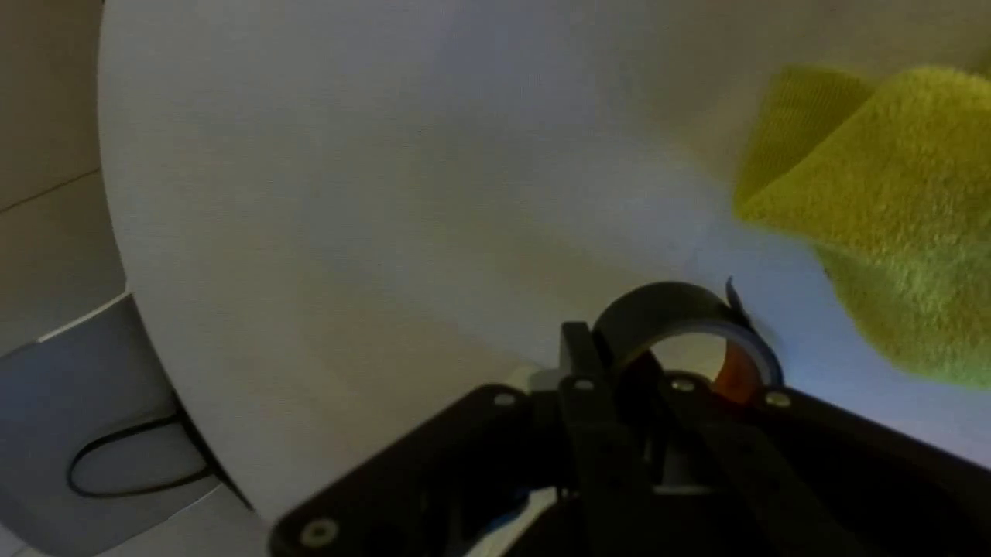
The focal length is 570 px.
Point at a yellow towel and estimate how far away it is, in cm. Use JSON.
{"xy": [865, 172], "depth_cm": 19.7}
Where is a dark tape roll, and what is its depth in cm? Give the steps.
Position in the image: (666, 310)
Edges: (594, 326), (757, 334)
Size in the image = √((757 − 594)² + (334 − 326)²) = 163 px
Real size ≈ 4.3 cm
Distance from the camera = focal length × real size ÷ size in the image = 570 × 4.3 ÷ 163 = 15.0 cm
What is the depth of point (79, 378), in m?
0.92
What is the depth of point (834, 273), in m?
0.23
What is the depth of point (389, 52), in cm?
33.3
